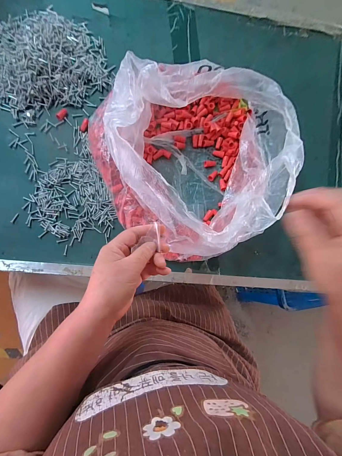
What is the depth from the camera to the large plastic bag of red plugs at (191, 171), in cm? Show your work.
Edge pixels: (91, 155), (304, 155)
Actual size across the view ~ 37.1 cm
Size in pixels = 304 - 91 = 213 px
Focal length ~ 220 px
Depth = focal length * actual size / size in pixels = 220 * 37.1 / 213 = 38.3 cm
